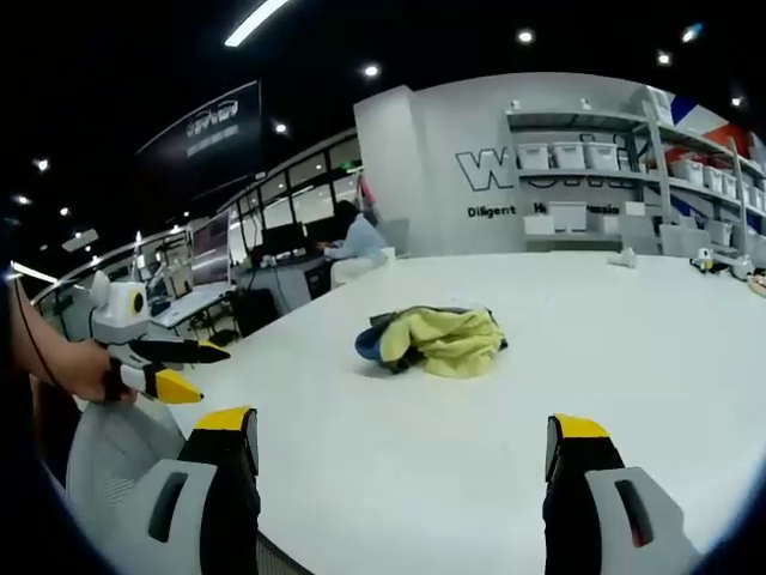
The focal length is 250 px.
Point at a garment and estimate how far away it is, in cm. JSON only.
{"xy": [459, 342], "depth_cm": 34.3}
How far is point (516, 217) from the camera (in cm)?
238.8
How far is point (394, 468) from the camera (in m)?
0.208
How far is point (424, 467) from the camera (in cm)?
20.4
